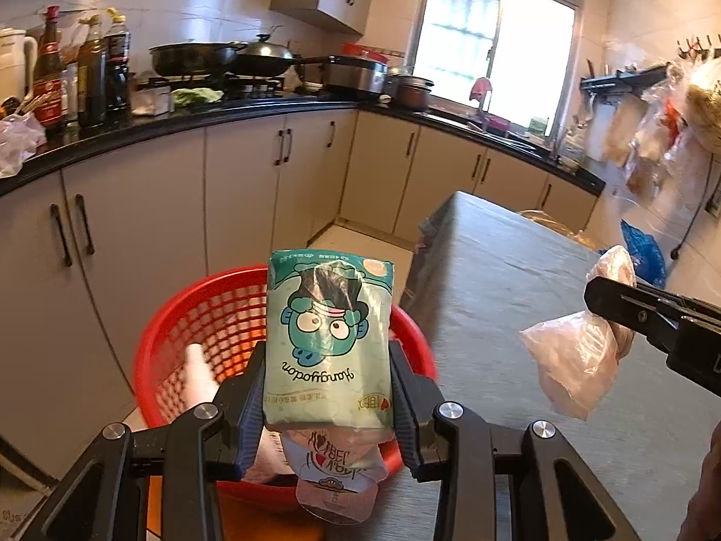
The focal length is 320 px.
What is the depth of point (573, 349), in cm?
10.4
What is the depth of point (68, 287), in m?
0.471
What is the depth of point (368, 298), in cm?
11.6
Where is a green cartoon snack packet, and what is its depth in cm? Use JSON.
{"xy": [329, 302], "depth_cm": 11.2}
